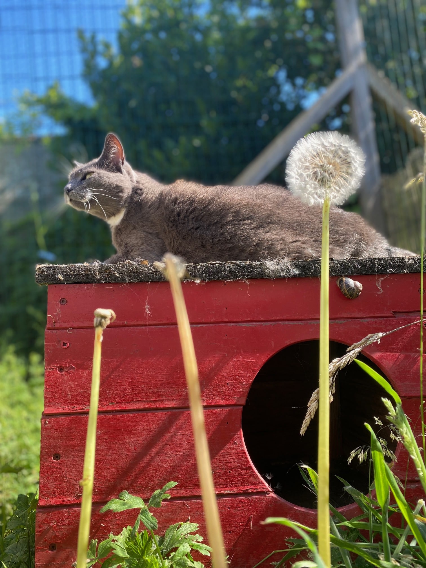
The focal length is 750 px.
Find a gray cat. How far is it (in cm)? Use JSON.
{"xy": [209, 219], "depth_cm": 76.6}
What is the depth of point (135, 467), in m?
0.642
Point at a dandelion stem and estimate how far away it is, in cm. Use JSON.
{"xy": [323, 400], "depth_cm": 47.7}
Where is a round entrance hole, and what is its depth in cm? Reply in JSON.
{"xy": [288, 415], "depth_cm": 93.7}
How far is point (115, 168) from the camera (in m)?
0.880
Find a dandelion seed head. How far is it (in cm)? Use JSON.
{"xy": [325, 168], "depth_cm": 51.8}
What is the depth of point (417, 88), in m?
1.405
